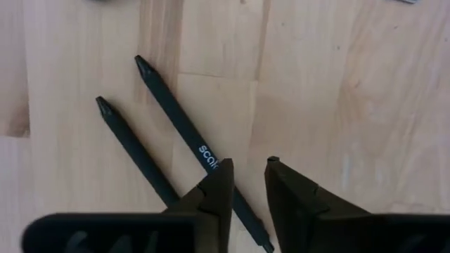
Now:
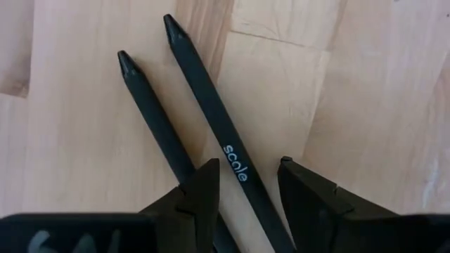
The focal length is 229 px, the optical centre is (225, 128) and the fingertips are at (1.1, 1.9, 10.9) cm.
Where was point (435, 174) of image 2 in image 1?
[348, 164]
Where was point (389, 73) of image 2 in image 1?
[302, 92]
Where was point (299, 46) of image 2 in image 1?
[233, 79]
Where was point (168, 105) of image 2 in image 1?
[140, 134]
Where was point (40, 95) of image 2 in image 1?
[40, 135]
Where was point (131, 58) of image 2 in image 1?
[107, 102]
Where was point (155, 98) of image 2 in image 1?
[129, 130]
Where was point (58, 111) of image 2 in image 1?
[54, 146]
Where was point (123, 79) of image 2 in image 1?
[103, 119]
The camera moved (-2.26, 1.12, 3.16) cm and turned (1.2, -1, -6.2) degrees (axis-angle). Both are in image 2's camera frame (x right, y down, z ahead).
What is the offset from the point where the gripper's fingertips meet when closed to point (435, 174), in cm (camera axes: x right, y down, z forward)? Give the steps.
Match in image 1: (348, 164)
Lens distortion: small
Without the rotation = (348, 164) rotated by (-1.2, 1, 6.2) degrees = (349, 183)
Parallax in x = 349 - 435 = -86 px
Pixels from centre = 349 - 225 = 124 px
Depth = (focal length * move right - pixels from centre * move ahead) / parallax = (229 * (-2.26) - 124 * 3.16) / (-86) = (-517.54 - 391.84) / (-86) = -909.38 / (-86) = 10.6 cm
Right of the camera ≈ 9.9 cm
Down from the camera ≈ 2.2 cm
From the fingertips = (right, down, depth) - fingertips = (9.9, 2.2, 10.6) - (1.1, 1.9, 10.9) = (8.8, 0.3, -0.3) cm
If I closed now, would that point be between the fingertips? no
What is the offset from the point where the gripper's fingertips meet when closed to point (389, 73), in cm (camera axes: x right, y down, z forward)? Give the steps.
Match in image 1: (302, 92)
Lens distortion: small
Without the rotation = (302, 92) rotated by (-1.2, 1, 6.2) degrees = (309, 105)
Parallax in x = 309 - 389 = -80 px
Pixels from centre = 309 - 225 = 84 px
Depth = (focal length * move right - pixels from centre * move ahead) / parallax = (229 * (-2.26) - 84 * 3.16) / (-80) = (-517.54 - 265.44) / (-80) = -782.98 / (-80) = 9.8 cm
Right of the camera = (x - centre x) * depth / focal length = (389 - 225) * 9.8 / 229 = 7.0 cm
Down from the camera = (y - centre y) * depth / focal length = (73 - 128) * 9.8 / 229 = -2.4 cm
From the fingertips = (right, down, depth) - fingertips = (7.0, -2.4, 9.8) - (1.1, 1.9, 10.9) = (5.9, -4.3, -1.1) cm
If I closed now, would that point be between the fingertips? no
